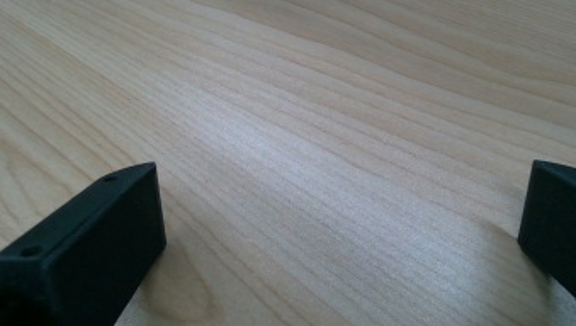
Compared with point (21, 145), point (184, 34) is farther from the lens by 4 cm.
Compared with point (221, 133), point (34, 4) is farther from the lens by 6 cm.
Compared with point (104, 297), point (310, 153) is farther from the lens by 8 cm.
A string stretched from point (310, 153) to point (345, 38) would measure 8 cm.
The direct distance between point (21, 145) and point (34, 4) works out to 12 cm.
Point (345, 38) lies at roughly 20 cm from the camera.
